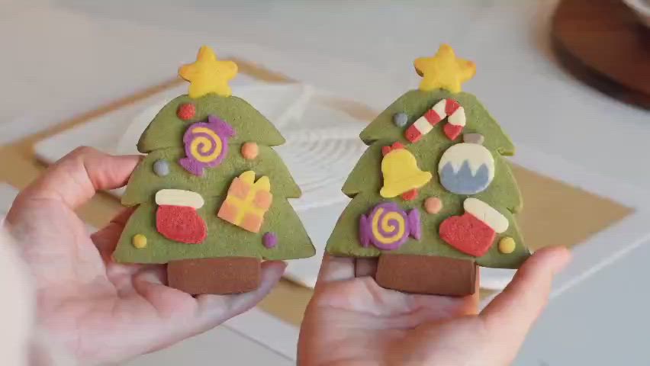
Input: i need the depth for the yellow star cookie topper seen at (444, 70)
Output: 58.8 cm
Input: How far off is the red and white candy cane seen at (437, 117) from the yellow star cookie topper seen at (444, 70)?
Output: 2.3 cm
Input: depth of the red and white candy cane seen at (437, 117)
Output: 58.2 cm
